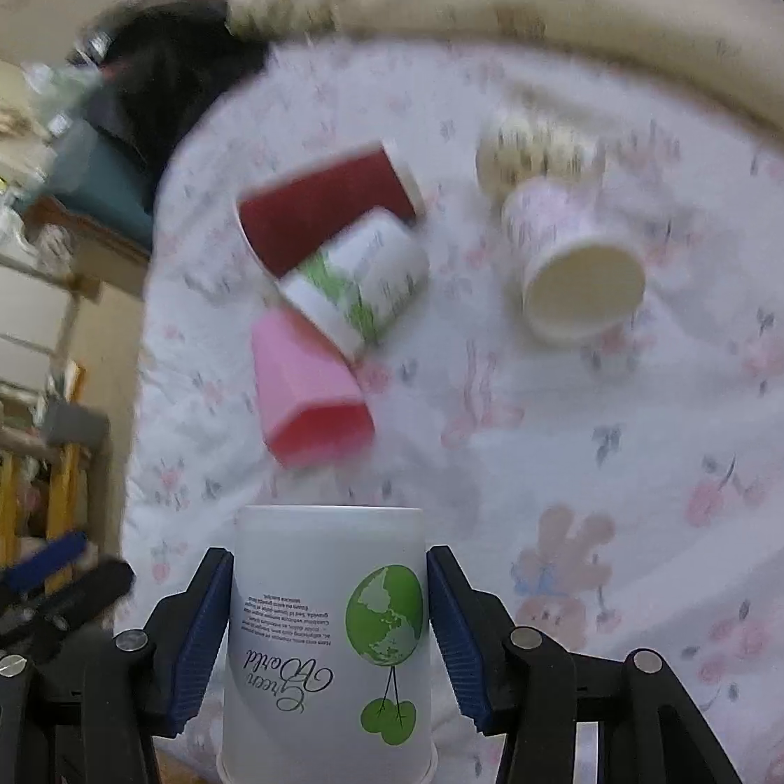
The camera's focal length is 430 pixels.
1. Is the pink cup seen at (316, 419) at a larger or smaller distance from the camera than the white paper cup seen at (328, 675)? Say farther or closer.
farther
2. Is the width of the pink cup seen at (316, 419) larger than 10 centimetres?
no
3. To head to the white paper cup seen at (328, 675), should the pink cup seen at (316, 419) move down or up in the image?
down
